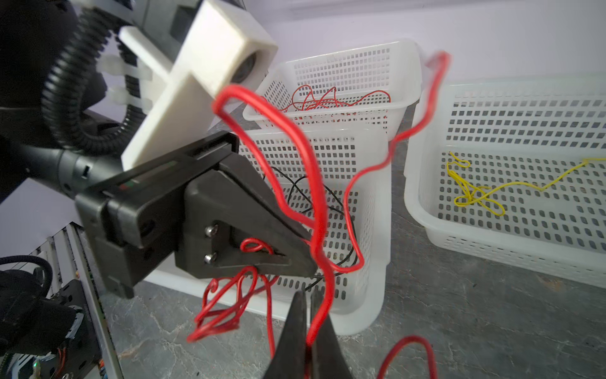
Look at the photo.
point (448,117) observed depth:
35.8 cm
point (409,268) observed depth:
28.5 cm
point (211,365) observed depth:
27.5 cm
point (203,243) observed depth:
11.9 cm
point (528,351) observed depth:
21.1 cm
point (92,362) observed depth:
31.3 cm
